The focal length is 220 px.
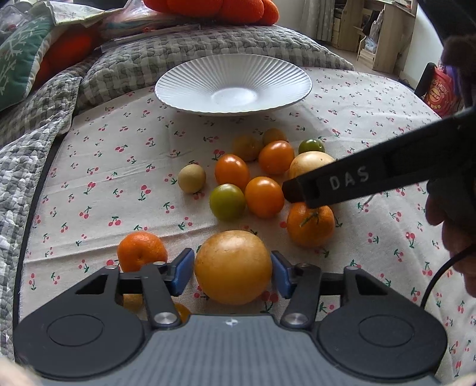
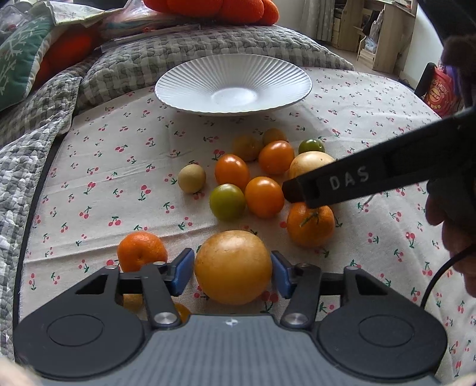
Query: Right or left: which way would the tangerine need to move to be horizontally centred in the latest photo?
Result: right
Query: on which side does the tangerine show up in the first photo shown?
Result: left
